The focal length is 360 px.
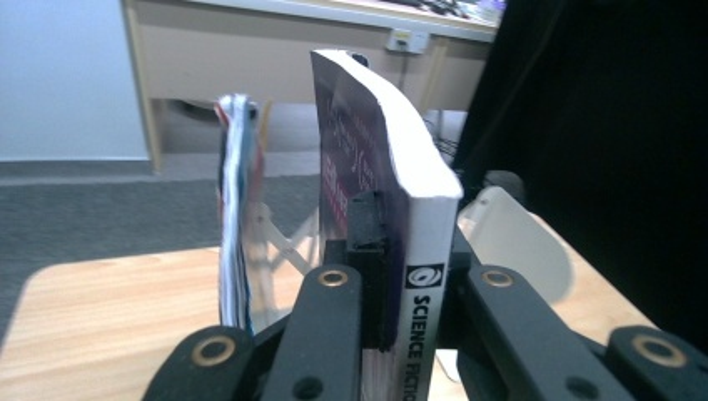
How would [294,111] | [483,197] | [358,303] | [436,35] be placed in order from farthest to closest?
[294,111], [436,35], [483,197], [358,303]

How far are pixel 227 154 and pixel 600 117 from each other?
154.7 cm

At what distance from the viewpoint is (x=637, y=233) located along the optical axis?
1.179 metres

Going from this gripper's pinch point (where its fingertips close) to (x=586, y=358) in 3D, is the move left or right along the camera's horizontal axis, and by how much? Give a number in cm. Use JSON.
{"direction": "right", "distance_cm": 2.4}

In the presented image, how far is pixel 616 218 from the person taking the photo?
1251 millimetres

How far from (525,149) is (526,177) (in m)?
0.135

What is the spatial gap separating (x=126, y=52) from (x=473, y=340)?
1.496 m

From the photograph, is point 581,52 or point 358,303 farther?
point 581,52

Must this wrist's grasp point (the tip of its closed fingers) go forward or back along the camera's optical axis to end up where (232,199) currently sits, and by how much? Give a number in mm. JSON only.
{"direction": "forward", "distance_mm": 50}

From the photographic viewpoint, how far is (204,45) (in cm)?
129.6

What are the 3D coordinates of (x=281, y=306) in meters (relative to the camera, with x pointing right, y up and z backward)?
(-0.090, -0.129, -0.442)

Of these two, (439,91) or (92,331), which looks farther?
(439,91)

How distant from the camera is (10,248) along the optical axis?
113.8 cm

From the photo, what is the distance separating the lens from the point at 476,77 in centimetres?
179.1

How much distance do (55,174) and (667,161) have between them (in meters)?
2.148

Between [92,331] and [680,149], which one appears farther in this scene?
[680,149]

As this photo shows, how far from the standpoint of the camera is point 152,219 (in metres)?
1.332

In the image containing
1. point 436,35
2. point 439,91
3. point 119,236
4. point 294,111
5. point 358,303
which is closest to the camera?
point 358,303

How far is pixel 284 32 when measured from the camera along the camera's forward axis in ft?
4.448

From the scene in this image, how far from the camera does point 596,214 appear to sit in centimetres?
132.6

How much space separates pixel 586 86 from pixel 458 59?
55.3 cm

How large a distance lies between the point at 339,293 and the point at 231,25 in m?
1.437

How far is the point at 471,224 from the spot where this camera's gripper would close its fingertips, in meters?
0.383

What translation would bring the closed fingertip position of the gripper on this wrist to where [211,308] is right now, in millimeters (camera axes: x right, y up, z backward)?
(-177, -118, -308)

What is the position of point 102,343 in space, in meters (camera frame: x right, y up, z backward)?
(-0.257, -0.146, -0.367)

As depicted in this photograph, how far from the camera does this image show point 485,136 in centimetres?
160.9

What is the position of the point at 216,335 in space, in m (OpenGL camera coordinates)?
(-0.023, -0.023, -0.061)
